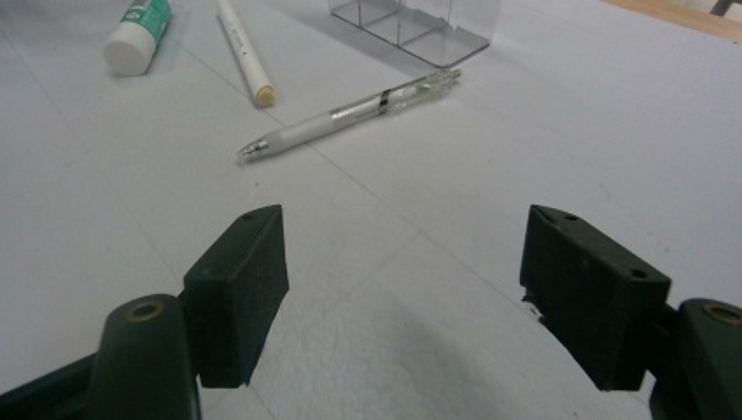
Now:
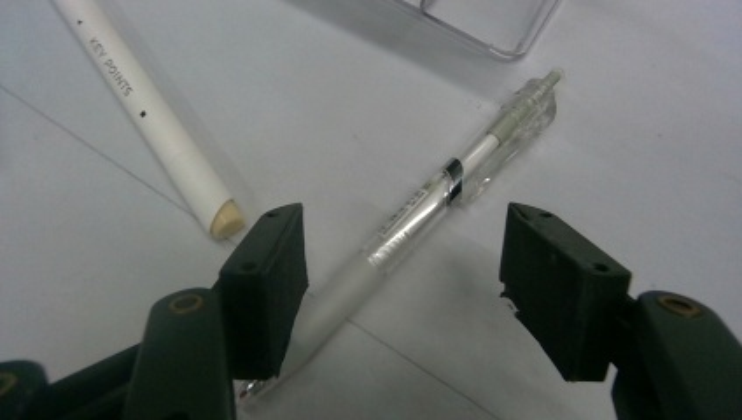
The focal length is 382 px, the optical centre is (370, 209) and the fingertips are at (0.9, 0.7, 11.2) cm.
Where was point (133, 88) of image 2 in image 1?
[243, 44]
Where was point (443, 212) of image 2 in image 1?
[375, 113]
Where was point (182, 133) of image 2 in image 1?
[258, 63]
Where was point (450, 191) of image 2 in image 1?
[380, 101]
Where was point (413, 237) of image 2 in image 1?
[356, 116]
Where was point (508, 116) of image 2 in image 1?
[424, 79]
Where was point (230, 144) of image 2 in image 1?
[279, 78]
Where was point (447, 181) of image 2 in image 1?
[380, 95]
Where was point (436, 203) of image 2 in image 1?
[371, 103]
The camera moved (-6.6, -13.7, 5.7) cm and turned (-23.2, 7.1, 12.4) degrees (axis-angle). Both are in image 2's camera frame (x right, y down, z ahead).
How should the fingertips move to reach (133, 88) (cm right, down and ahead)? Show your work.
Match in image 1: (243, 44)
Lens distortion: small
Without the rotation = (243, 44) rotated by (23.2, -7.1, -12.4) degrees = (68, -159)
Disparity in y = -159 - 88 = -247 px
Pixels from centre = -159 - 209 = -368 px
Depth = (focal length × move down - pixels from centre × move ahead) / disparity = (382 × (-13.7) - (-368) × 5.7) / (-247) = (-5233.4 - (-2097.6)) / (-247) = -3135.8 / (-247) = 12.7 cm
Right of the camera = (x - centre x) × depth / focal length = (133 - 370) × 12.7 / 382 = -7.9 cm
Down from the camera = (y - centre y) × depth / focal length = (88 - 209) × 12.7 / 382 = -4.0 cm
From the fingertips = (right, down, depth) - fingertips = (-7.9, -4.0, 12.7) - (0.9, 0.7, 11.2) = (-8.8, -4.7, 1.5) cm
If I closed now, would that point be between the fingertips? no
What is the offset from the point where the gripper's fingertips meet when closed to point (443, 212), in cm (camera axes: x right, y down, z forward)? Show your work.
Match in image 1: (375, 113)
Lens distortion: small
Without the rotation = (375, 113) rotated by (23.2, -7.1, -12.4) degrees = (278, -76)
Disparity in y = -76 - 212 = -288 px
Pixels from centre = -76 - 209 = -285 px
Depth = (focal length × move down - pixels from centre × move ahead) / disparity = (382 × (-13.7) - (-285) × 5.7) / (-288) = (-5233.4 - (-1624.5)) / (-288) = -3608.9 / (-288) = 12.5 cm
Right of the camera = (x - centre x) × depth / focal length = (443 - 370) × 12.5 / 382 = 2.4 cm
Down from the camera = (y - centre y) × depth / focal length = (212 - 209) × 12.5 / 382 = 0.1 cm
From the fingertips = (right, down, depth) - fingertips = (2.4, 0.1, 12.5) - (0.9, 0.7, 11.2) = (1.5, -0.6, 1.3) cm
If I closed now, would that point be between the fingertips? maybe
